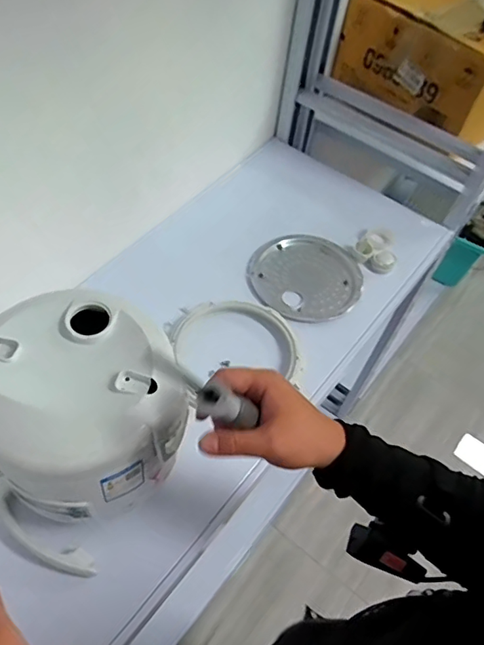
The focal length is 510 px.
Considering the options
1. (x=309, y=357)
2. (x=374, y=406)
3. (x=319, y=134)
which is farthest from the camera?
(x=374, y=406)

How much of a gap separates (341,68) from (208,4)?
0.44m

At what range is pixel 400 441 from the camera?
2.24 metres

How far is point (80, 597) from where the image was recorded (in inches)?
23.16

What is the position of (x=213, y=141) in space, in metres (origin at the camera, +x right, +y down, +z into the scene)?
(-0.058, -0.361, 1.058)

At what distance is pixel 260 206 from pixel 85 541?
0.78 metres

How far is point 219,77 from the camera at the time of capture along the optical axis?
0.97m

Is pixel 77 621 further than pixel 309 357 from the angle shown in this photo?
No

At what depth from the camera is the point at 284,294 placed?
0.83m

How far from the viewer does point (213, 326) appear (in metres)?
0.78

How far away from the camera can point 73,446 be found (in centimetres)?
44.4

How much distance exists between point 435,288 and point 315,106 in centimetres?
151.7

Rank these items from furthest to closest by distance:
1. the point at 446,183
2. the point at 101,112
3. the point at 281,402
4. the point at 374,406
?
the point at 374,406, the point at 446,183, the point at 101,112, the point at 281,402

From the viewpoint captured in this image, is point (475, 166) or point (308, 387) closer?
point (475, 166)

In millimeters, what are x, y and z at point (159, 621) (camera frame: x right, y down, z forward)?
(-207, 752, 1238)

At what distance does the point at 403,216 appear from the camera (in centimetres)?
104.5

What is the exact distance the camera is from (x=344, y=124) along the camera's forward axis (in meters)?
1.10

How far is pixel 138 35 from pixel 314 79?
36.8cm

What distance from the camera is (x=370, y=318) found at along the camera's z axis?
140.0 cm

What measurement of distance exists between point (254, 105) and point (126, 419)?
0.77m

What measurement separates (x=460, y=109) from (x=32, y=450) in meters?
1.02

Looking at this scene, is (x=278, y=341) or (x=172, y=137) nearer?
(x=278, y=341)

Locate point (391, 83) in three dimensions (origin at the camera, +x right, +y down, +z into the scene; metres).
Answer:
(0.315, -0.502, 1.136)
